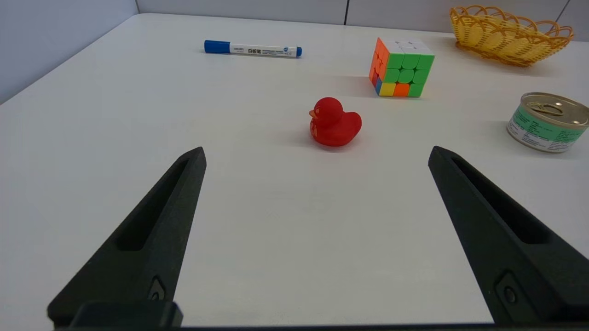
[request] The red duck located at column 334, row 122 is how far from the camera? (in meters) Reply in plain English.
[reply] I'd say 0.276 meters.
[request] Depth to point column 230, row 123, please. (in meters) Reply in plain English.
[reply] 0.309 meters.
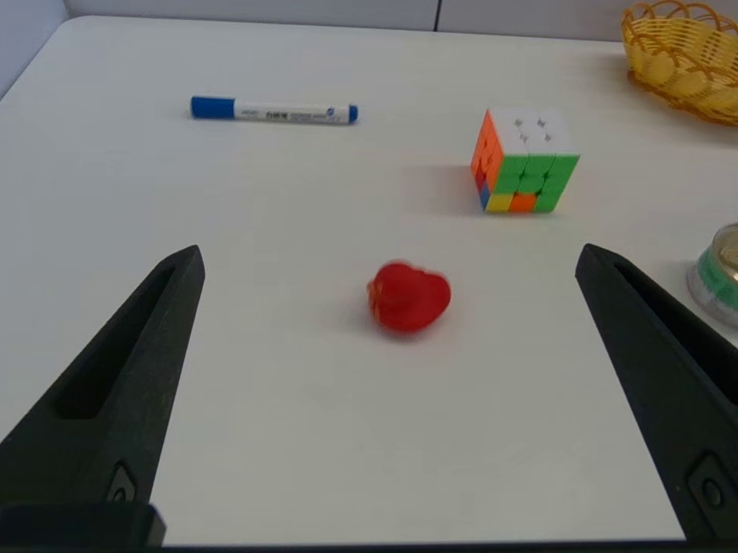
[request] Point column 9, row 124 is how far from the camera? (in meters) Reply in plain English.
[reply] I'd say 0.416 meters.
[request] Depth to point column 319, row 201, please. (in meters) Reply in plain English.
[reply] 0.378 meters.
